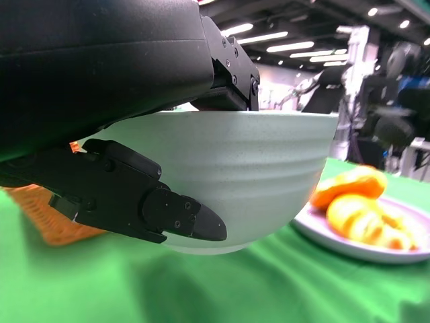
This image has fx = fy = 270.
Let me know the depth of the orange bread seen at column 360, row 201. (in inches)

about 13.3 inches

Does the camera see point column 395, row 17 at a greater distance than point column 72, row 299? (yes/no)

yes

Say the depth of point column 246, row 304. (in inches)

about 8.7 inches

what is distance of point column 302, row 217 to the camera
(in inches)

about 15.5 inches

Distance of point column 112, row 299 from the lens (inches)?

about 8.6 inches

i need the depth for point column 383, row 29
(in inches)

about 208.5 inches

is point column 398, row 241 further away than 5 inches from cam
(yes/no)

yes

